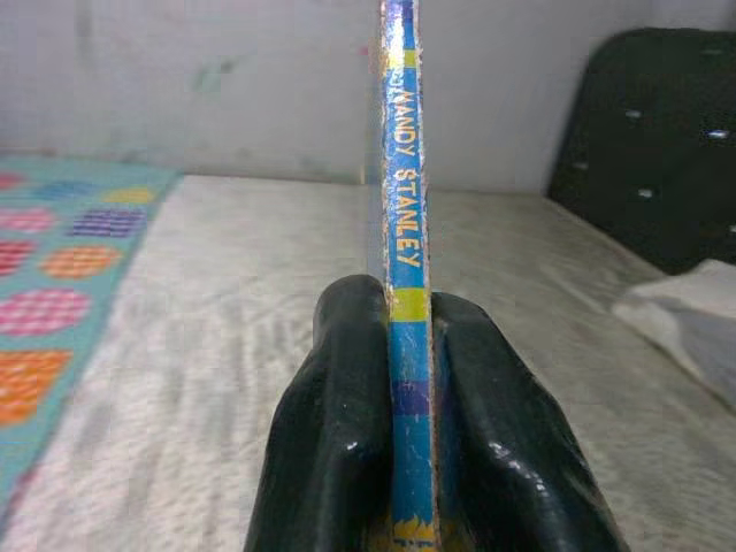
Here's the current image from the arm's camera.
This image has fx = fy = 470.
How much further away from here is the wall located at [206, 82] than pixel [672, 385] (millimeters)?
498 millimeters.
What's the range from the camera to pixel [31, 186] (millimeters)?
1085 millimeters.
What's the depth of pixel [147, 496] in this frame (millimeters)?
476 millimeters.
